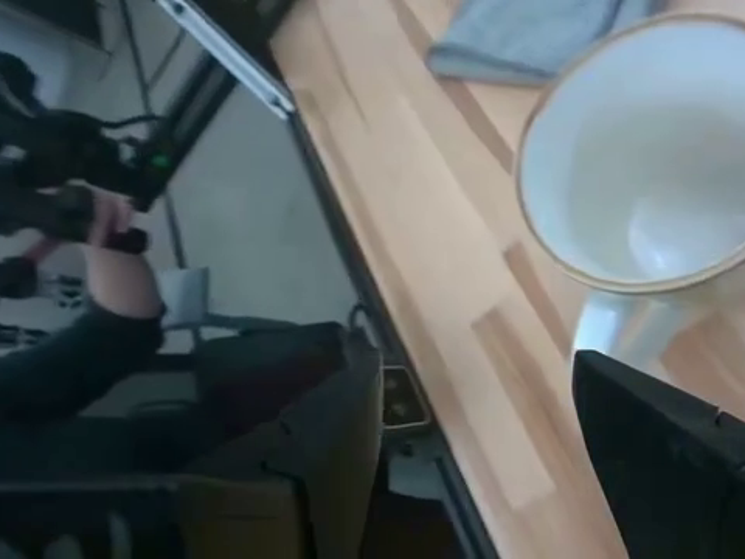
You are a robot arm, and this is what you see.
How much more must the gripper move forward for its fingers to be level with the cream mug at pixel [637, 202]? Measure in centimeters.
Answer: Close to 17.9 centimeters.
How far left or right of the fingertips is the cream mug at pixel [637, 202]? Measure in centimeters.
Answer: It comes to 10.3 centimeters right.
